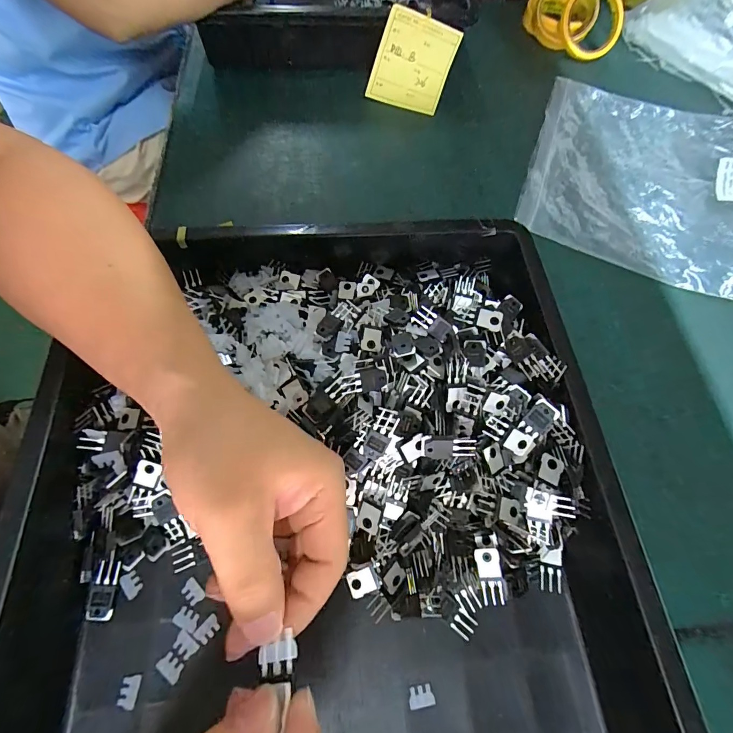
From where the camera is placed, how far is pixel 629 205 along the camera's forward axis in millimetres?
439

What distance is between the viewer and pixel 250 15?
42.4cm

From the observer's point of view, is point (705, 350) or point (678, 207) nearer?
point (705, 350)

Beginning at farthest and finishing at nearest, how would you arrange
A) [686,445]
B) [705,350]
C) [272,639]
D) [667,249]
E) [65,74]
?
[65,74], [667,249], [705,350], [686,445], [272,639]

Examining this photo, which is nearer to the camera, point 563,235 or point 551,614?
point 551,614

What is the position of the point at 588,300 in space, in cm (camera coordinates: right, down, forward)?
(22.6, -7.0, 38.9)

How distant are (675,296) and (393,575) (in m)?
0.396

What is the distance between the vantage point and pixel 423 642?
271 mm

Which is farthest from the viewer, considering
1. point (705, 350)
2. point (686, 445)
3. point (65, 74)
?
point (65, 74)

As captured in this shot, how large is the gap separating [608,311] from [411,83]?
0.390 metres

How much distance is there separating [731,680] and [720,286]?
1.128 ft

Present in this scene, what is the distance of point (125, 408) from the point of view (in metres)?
0.274

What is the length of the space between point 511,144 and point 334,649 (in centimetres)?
55.2

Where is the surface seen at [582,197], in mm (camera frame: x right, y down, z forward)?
(250, -199, 431)

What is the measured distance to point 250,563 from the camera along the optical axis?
0.159m

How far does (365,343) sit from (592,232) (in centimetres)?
30.8

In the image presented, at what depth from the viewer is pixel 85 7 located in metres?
0.354

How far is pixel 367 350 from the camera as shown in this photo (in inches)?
11.25

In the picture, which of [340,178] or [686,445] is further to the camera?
[340,178]

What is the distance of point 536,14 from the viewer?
0.570m

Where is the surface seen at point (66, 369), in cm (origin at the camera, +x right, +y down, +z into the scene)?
(-21.2, 0.0, 26.7)

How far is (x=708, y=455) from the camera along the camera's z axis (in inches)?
13.40

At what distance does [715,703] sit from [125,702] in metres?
0.379
